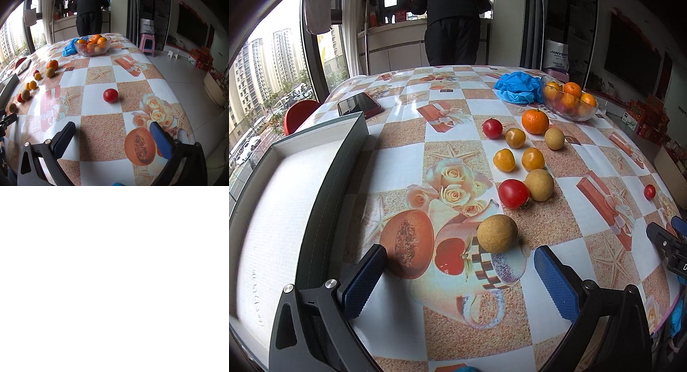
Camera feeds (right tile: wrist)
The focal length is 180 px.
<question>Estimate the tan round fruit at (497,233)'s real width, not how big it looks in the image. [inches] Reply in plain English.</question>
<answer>I'd estimate 1.0 inches.</answer>
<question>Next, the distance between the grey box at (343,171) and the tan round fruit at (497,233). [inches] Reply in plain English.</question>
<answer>About 5.9 inches, straight-line.</answer>
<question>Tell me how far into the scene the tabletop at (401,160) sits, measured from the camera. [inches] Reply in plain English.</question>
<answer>6.7 inches, roughly.</answer>
